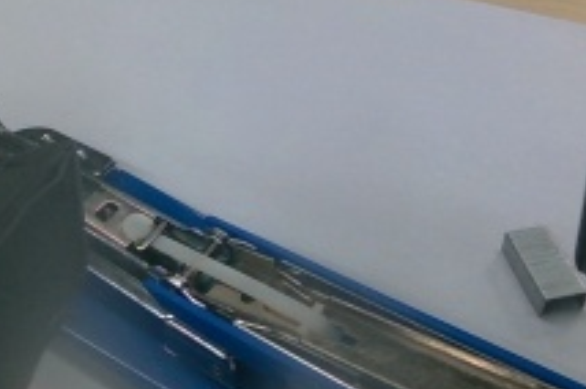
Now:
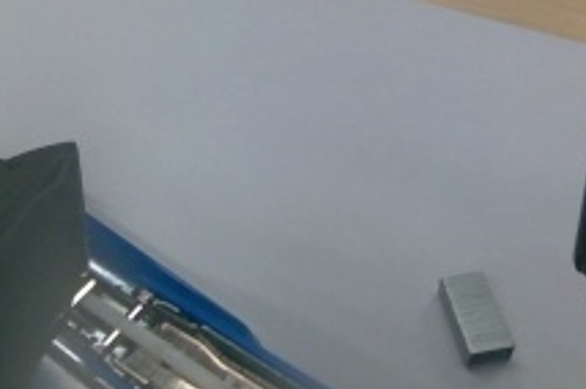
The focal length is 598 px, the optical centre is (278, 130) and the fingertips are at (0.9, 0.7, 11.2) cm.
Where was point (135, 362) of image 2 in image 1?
[216, 296]
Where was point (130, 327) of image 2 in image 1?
[206, 264]
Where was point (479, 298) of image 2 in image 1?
[546, 250]
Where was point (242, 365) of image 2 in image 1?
[329, 295]
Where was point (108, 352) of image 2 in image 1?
[185, 286]
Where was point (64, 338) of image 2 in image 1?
[135, 277]
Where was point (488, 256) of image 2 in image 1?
[548, 212]
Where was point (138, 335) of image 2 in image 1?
[216, 271]
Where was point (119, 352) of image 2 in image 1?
[197, 286]
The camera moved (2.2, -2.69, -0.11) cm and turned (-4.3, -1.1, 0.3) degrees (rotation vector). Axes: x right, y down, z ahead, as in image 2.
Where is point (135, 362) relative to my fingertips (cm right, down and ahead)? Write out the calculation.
Match in image 1: (216, 296)
Lens distortion: small
With the camera's turn undone = (216, 296) rotated by (4.3, 1.1, -0.3) degrees = (229, 249)
Shift in y = 249 − 362 = -113 px
Pixels from centre = 249 − 130 = 119 px
Depth = (focal length × move down − pixels from centre × move ahead) ÷ shift = (598 × (-2.69) − 119 × (-0.11)) ÷ (-113) = (-1608.62 − (-13.09)) ÷ (-113) = -1595.53 ÷ (-113) = 14.1 cm
Right of the camera = (x − centre x) × depth ÷ focal length = (135 − 278) × 14.1 ÷ 598 = -3.4 cm
Down from the camera = (y − centre y) × depth ÷ focal length = (362 − 130) × 14.1 ÷ 598 = 5.5 cm
From the fingertips = (right, down, depth) − fingertips = (-3.4, 5.5, 14.1) − (0.9, 0.7, 11.2) = (-4.3, 4.8, 2.9) cm
Would closing now pinch that exact spot? no
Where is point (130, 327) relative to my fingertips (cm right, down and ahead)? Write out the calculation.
Match in image 1: (206, 264)
Lens distortion: small
With the camera's turn undone = (206, 264) rotated by (4.3, 1.1, -0.3) degrees = (219, 218)
Shift in y = 218 − 327 = -109 px
Pixels from centre = 218 − 130 = 88 px
Depth = (focal length × move down − pixels from centre × move ahead) ÷ shift = (598 × (-2.69) − 88 × (-0.11)) ÷ (-109) = (-1608.62 − (-9.68)) ÷ (-109) = -1598.94 ÷ (-109) = 14.7 cm
Right of the camera = (x − centre x) × depth ÷ focal length = (130 − 278) × 14.7 ÷ 598 = -3.6 cm
Down from the camera = (y − centre y) × depth ÷ focal length = (327 − 130) × 14.7 ÷ 598 = 4.8 cm
From the fingertips = (right, down, depth) − fingertips = (-3.6, 4.8, 14.7) − (0.9, 0.7, 11.2) = (-4.5, 4.1, 3.5) cm
Would closing now pinch that exact spot? no
